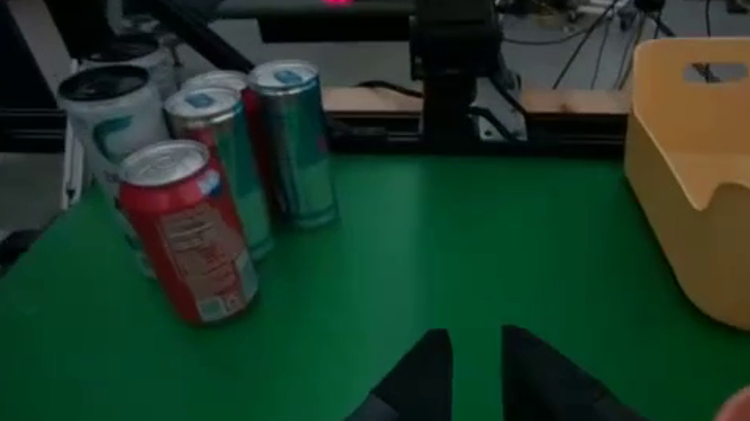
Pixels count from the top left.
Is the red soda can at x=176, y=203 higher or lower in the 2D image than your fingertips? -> Higher
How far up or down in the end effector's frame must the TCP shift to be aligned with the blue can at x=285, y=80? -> Up: 4.9 cm
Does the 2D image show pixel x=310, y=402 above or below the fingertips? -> Below
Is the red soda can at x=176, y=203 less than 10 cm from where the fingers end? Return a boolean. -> False
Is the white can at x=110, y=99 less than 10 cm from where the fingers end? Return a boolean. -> False
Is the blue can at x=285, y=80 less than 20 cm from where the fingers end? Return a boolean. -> False
